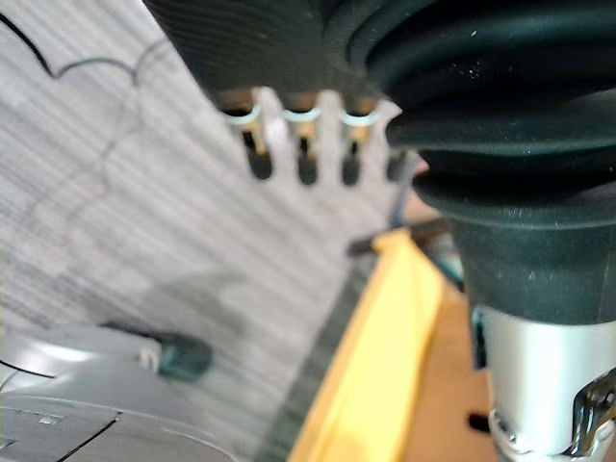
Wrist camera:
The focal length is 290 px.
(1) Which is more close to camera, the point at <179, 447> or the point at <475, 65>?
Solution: The point at <475, 65> sits closer.
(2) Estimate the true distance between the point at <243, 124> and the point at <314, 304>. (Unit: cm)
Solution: Roughly 59.1 centimeters.
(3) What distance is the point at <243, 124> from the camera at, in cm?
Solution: Close to 12.9 centimeters.
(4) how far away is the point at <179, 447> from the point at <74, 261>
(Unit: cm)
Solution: Around 44.0 centimeters, point to point.
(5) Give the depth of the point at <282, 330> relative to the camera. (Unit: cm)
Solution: About 62.6 centimeters.
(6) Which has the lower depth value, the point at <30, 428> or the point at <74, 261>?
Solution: The point at <30, 428>, it seems.
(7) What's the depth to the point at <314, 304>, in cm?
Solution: Roughly 68.3 centimeters.
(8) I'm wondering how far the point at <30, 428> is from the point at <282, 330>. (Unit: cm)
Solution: I get 51.9 centimeters.
